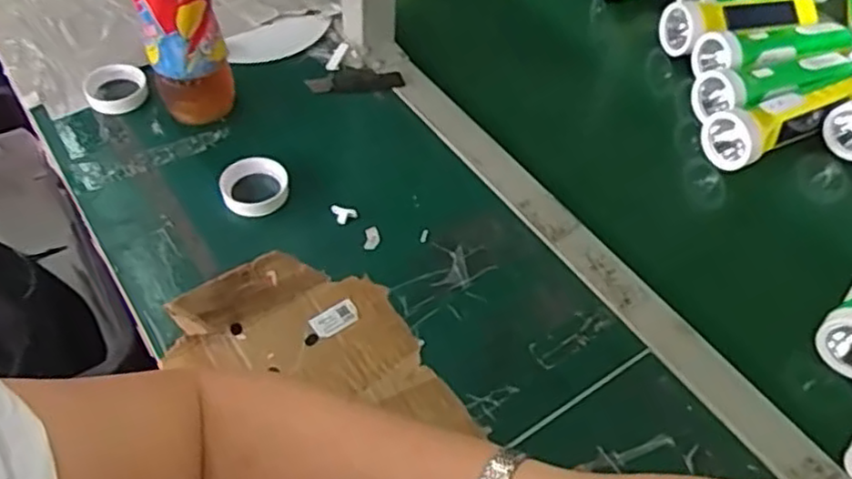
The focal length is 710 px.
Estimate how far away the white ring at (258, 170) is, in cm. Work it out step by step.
Edges: (218, 185), (289, 185)
Real span ≈ 5.9 cm
Span in the image = 289 − 218 = 71 px
Distance = focal length × real span / span in the image = 710 × 5.9 / 71 = 59.0 cm
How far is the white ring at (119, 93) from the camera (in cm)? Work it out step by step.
Edges: (82, 88), (148, 88)
Real span ≈ 6.2 cm
Span in the image = 148 − 82 = 66 px
Distance = focal length × real span / span in the image = 710 × 6.2 / 66 = 66.7 cm
